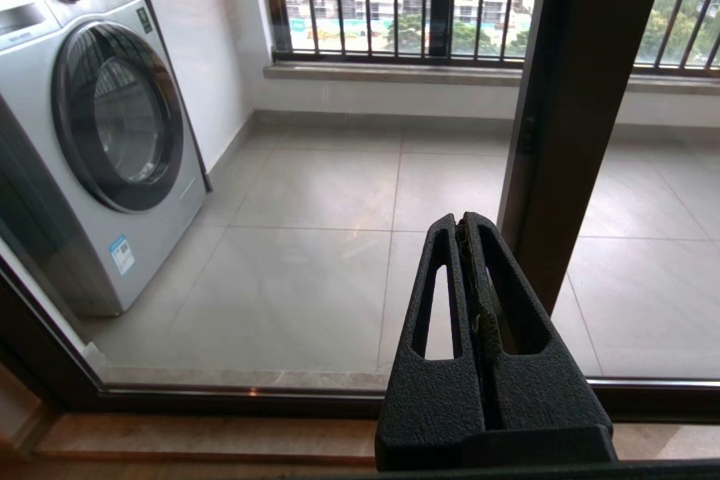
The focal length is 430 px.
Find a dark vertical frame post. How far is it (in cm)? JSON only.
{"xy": [574, 77], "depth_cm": 50.1}
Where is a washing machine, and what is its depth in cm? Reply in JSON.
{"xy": [112, 192], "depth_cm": 110.5}
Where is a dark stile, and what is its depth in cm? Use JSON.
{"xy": [663, 47], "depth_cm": 206.3}
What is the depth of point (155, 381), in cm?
109.0
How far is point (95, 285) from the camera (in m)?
1.152
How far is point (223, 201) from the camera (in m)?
1.693
